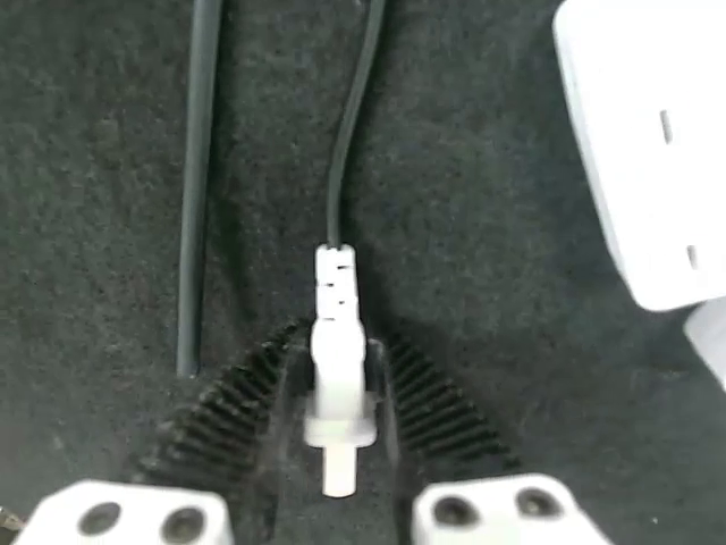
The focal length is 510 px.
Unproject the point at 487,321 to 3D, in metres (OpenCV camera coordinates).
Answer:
(0.031, 0.014, 0.123)

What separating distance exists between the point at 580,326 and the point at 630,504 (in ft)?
0.226

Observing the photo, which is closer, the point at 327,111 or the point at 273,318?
the point at 327,111

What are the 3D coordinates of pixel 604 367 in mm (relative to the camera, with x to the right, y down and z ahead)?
(60, 25, 126)

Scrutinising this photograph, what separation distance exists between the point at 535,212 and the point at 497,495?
0.057 metres

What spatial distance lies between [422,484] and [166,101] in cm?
8.7

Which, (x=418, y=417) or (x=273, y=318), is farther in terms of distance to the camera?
(x=273, y=318)

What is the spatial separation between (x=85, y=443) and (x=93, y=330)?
52 millimetres

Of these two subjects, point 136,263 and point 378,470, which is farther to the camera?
point 378,470

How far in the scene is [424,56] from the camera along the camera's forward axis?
0.094 meters

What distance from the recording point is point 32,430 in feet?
0.562

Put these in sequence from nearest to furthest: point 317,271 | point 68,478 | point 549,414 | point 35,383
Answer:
point 317,271
point 549,414
point 35,383
point 68,478

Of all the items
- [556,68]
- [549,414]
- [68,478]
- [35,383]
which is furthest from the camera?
[68,478]

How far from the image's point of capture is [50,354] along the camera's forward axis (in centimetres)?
15.1

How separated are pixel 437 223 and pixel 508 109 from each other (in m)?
0.027

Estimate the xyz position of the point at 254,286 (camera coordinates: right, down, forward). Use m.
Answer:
(-0.025, 0.005, 0.128)

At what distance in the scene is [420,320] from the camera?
0.126 metres

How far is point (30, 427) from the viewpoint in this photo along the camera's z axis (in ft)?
0.560

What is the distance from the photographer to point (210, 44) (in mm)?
98

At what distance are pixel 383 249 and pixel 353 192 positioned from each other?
15mm

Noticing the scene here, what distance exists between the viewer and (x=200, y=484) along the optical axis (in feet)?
0.267

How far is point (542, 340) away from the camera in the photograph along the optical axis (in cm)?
12.4

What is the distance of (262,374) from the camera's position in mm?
106
